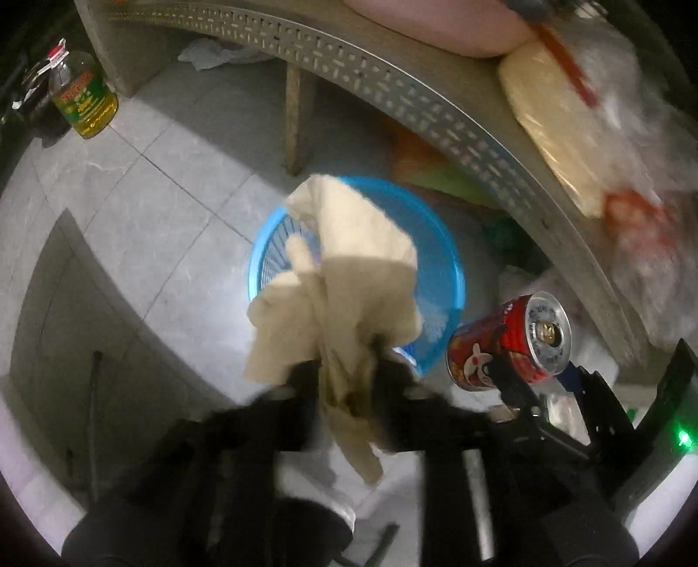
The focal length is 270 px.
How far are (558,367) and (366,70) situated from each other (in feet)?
0.962

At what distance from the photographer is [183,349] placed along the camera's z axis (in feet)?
1.386

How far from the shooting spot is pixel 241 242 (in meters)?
0.474

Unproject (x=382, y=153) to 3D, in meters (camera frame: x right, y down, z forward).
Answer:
(0.072, -0.280, 0.558)

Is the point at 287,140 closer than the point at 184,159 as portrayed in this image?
Yes

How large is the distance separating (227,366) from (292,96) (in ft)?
1.490

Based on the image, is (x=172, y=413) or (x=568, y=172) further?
(x=172, y=413)

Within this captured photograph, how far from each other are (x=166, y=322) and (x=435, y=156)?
0.580 meters

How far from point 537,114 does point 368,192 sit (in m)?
0.214

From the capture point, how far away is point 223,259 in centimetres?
46.2

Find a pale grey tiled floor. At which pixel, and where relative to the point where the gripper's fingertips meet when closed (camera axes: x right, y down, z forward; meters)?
(131,183), offset (-0.502, -0.250, 0.302)

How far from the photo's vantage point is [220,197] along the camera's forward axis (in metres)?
0.475

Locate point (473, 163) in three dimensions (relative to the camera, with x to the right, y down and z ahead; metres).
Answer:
(0.111, -0.103, 0.208)

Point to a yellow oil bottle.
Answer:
(85,105)

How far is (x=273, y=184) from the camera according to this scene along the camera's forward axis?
502mm

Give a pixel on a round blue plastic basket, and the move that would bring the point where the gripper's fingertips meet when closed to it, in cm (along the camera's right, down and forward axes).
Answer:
(445, 271), offset (12.1, -4.3, 19.5)

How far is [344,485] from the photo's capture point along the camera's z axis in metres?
0.442

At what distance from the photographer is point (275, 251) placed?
11.68 inches

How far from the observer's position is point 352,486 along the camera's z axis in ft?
1.456

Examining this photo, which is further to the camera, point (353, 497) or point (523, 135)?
point (353, 497)
